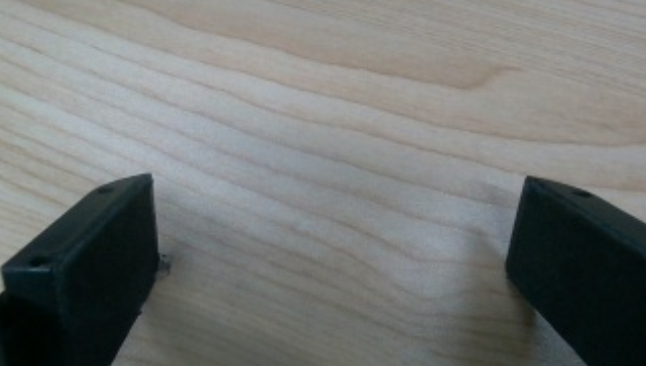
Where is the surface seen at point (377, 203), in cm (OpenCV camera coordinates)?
(1.3, 0.5, 11.1)

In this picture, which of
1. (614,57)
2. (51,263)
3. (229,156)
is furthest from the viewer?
(614,57)

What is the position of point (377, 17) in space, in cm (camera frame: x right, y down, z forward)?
(1.7, -5.2, 14.0)

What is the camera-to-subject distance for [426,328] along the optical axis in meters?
0.098

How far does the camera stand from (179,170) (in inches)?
4.40

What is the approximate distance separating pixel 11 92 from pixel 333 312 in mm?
110

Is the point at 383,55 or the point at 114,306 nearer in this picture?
the point at 114,306

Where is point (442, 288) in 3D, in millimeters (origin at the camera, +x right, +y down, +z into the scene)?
(27, 24, 102)

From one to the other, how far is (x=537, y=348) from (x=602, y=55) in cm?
9.2

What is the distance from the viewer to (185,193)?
109mm

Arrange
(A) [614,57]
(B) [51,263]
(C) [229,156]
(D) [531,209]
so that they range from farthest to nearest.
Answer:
(A) [614,57] > (C) [229,156] > (D) [531,209] > (B) [51,263]

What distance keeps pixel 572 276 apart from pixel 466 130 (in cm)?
5.5

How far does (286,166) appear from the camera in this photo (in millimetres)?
114

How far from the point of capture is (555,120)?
0.414 ft

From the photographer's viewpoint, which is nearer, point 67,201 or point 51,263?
point 51,263

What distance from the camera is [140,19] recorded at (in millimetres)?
135

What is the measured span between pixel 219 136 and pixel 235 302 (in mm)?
45

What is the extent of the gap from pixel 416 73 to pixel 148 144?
3.09 inches

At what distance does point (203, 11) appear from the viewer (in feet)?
0.452

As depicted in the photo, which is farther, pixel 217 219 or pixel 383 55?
pixel 383 55

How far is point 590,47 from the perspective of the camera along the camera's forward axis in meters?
0.139

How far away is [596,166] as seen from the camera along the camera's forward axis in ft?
0.394

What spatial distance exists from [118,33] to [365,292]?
10.7 centimetres
